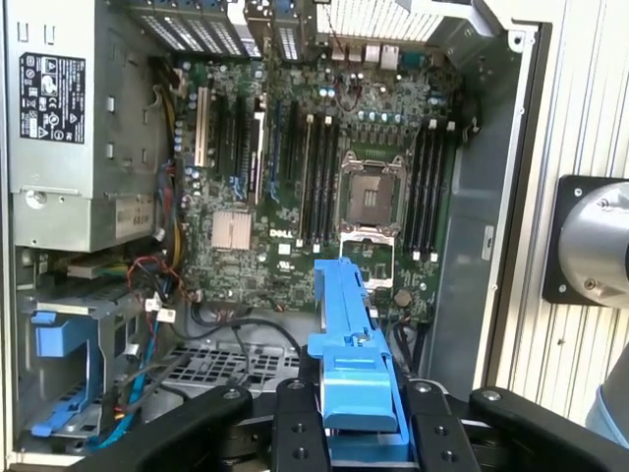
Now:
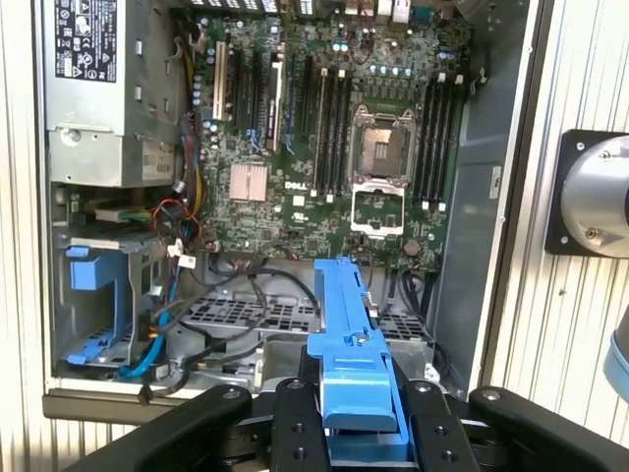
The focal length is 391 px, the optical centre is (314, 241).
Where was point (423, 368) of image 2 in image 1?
hidden
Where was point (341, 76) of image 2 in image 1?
[328, 122]
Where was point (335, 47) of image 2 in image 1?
[322, 93]
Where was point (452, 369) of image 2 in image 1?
hidden
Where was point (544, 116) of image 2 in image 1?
[540, 160]
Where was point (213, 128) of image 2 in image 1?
[195, 174]
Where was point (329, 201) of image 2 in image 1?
[316, 251]
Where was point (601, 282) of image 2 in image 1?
[602, 332]
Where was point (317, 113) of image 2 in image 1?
[303, 160]
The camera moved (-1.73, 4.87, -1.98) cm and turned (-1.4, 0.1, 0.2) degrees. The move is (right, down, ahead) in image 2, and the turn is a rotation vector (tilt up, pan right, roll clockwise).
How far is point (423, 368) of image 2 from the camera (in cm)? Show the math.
Match in image 1: hidden, so can't triangulate
Estimated depth ≈ 38.0 cm
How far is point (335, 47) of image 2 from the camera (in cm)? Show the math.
Match in image 1: (322, 93)
Lens distortion: small
With the camera's turn undone = (322, 93) rotated by (1.4, -0.1, -0.2) degrees = (321, 82)
Shift in y = 82 − 47 = 35 px
Pixels from centre = 82 − 241 = -159 px
Depth = (focal length × move down − pixels from centre × move ahead) ÷ shift = (391 × 4.87 − (-159) × (-1.98)) ÷ 35 = (1904.17 − 314.82) ÷ 35 = 1589.35 ÷ 35 = 45.4 cm
